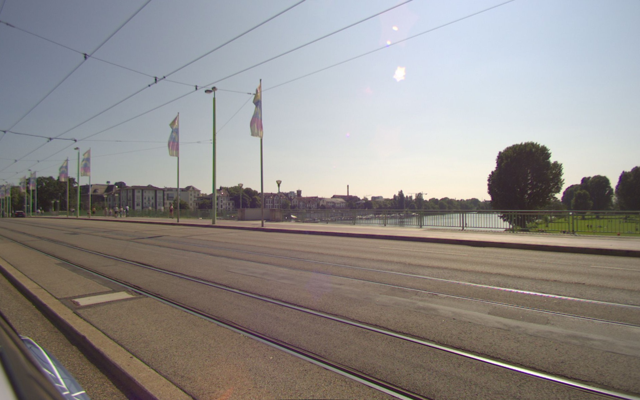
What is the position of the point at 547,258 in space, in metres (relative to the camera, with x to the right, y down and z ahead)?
(6.71, 1.67, 9.59)

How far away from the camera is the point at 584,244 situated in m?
11.5

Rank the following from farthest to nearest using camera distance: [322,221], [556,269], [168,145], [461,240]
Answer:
[168,145] → [322,221] → [461,240] → [556,269]

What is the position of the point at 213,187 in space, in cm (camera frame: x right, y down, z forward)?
(-810, -87, 2659)

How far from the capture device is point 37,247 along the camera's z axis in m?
12.4

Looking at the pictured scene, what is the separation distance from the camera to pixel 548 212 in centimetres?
1599

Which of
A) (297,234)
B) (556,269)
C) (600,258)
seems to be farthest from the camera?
(297,234)

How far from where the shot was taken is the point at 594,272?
7481 millimetres

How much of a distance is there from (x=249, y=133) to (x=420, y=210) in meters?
11.8

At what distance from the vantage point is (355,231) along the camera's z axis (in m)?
18.5

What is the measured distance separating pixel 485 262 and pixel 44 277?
10.2m

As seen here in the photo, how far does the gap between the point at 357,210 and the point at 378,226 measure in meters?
1.81

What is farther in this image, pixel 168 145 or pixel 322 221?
pixel 168 145

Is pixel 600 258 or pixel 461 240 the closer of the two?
pixel 600 258

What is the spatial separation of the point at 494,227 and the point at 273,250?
41.9 feet

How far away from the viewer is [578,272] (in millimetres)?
7385

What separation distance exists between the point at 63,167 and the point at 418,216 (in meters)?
60.5

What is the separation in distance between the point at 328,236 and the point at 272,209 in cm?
1193

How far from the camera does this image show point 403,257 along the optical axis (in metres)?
9.64

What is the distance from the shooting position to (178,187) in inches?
1212

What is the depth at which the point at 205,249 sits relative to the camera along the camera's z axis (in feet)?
36.3

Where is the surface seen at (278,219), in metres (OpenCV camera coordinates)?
(-3.07, 1.73, 28.12)

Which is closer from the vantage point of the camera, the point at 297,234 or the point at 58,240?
the point at 58,240
